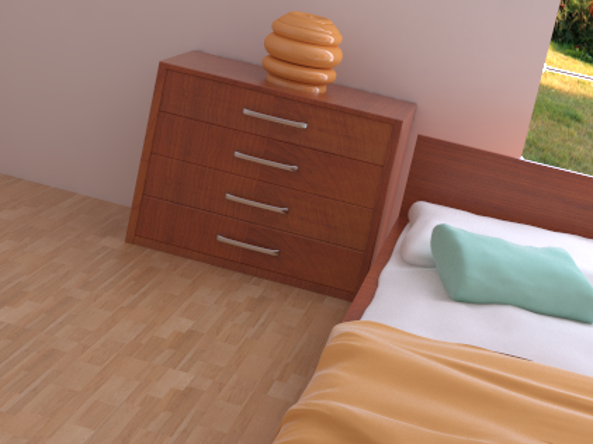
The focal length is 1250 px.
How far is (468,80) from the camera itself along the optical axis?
4237 mm

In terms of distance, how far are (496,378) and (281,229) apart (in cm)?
148

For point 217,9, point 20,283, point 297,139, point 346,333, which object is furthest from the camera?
point 217,9

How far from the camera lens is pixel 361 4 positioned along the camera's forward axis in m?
4.25

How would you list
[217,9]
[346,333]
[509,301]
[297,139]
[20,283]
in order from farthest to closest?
[217,9]
[297,139]
[20,283]
[509,301]
[346,333]

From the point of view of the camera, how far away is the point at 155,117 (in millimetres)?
4054

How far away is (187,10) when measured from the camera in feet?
14.4

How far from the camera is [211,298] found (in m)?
3.82

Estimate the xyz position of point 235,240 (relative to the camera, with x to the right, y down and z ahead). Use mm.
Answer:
(-198, 60, 4081)

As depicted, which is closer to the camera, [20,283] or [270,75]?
[20,283]

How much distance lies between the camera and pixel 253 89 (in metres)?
3.97

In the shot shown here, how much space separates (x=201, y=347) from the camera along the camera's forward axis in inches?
135

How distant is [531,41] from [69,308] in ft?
5.86

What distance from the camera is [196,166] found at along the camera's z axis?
4.07 metres

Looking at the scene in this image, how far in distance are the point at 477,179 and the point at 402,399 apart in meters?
1.66

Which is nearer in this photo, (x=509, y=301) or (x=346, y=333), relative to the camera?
(x=346, y=333)

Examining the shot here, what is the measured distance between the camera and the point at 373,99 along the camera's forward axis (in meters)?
4.19

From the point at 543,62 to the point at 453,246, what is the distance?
3.64ft

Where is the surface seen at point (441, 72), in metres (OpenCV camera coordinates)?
(0.50, -0.51, 4.25)

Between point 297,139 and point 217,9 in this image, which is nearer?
point 297,139

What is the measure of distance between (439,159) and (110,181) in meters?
1.26

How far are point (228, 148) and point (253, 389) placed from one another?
3.44ft

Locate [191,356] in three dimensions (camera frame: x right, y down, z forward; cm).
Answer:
(-28, 35, 336)
